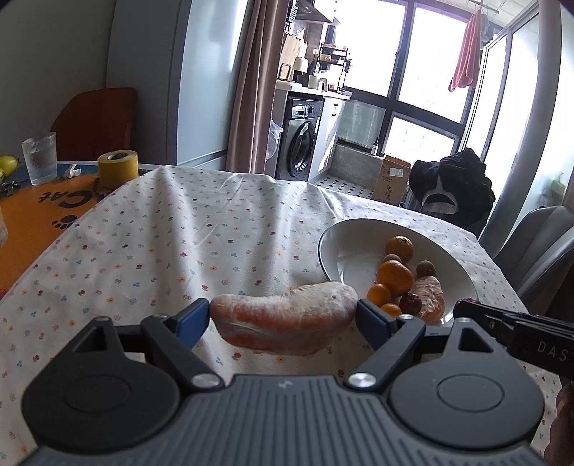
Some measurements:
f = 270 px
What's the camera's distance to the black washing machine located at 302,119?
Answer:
168.6 centimeters from the camera.
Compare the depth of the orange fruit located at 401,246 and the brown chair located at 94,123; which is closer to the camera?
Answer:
The closer one is the orange fruit.
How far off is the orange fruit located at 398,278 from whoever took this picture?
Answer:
26.2 centimeters.
